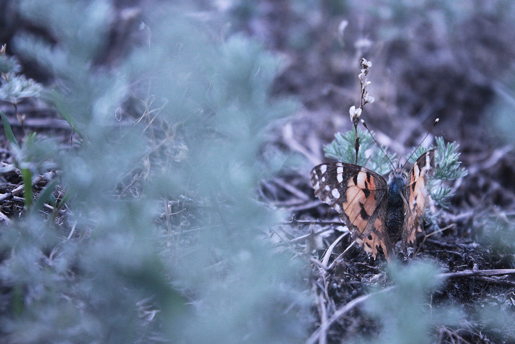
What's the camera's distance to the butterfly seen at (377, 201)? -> Roughly 6.2 inches.
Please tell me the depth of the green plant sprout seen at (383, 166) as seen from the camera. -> Roughly 6.2 inches.
